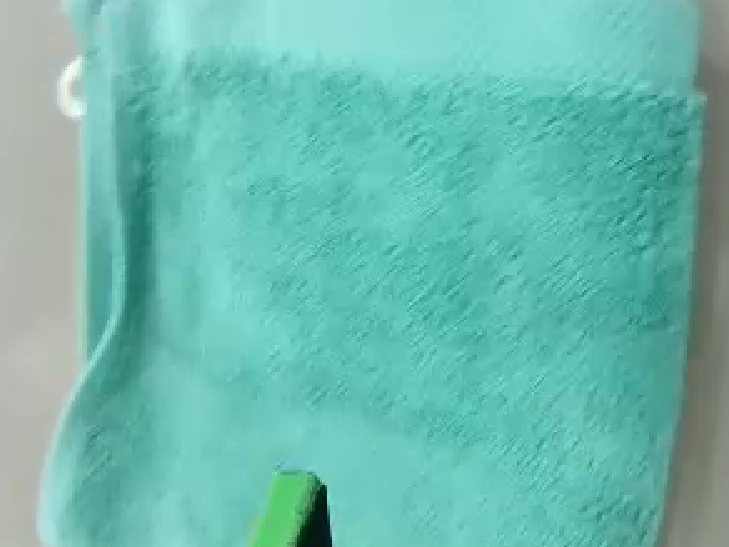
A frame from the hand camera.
the spot at pixel <403, 325> → the green towel @ <378, 310> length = 0.3 inches
the green towel @ <378, 310> distance from viewpoint = 8.3 inches
the spot at pixel <403, 325> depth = 8.2 inches
the spot at pixel <330, 241> camera distance = 8.5 inches
distance from camera to the spot at pixel <662, 221> = 6.7 inches
nearer the camera, the spot at pixel <473, 98> or the spot at pixel <161, 373> = the spot at pixel <473, 98>
the spot at pixel <380, 36> distance to camera = 7.6 inches
depth of the spot at pixel <540, 285> = 7.3 inches
